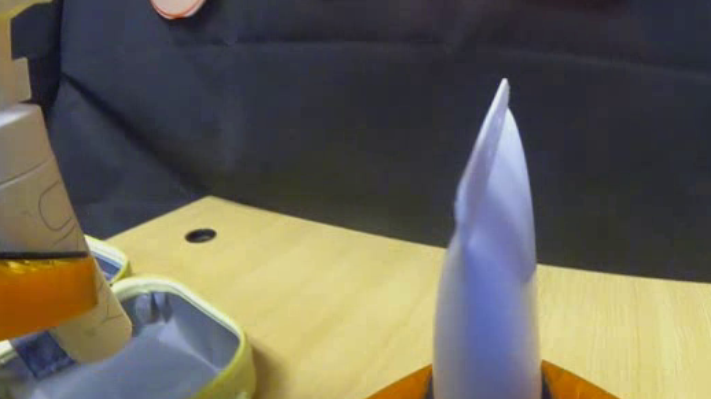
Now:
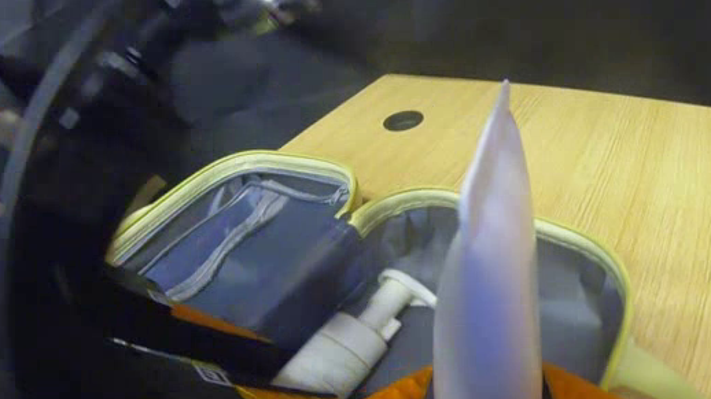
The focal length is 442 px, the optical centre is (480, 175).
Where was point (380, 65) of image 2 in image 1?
[208, 186]
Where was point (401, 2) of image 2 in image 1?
[213, 135]
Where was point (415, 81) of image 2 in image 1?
[224, 205]
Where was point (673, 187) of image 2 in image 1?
[369, 309]
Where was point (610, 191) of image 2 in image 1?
[316, 307]
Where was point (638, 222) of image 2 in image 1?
[324, 333]
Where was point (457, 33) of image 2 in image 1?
[250, 167]
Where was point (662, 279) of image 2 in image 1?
[320, 377]
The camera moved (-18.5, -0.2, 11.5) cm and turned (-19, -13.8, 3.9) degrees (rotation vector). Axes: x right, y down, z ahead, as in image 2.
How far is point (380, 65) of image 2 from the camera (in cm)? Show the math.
In image 1: (208, 186)
Lens distortion: too large to triangulate
Depth ~ 66.3 cm
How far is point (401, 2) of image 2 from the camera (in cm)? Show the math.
In image 1: (213, 135)
Lens distortion: too large to triangulate
Depth ~ 54.1 cm
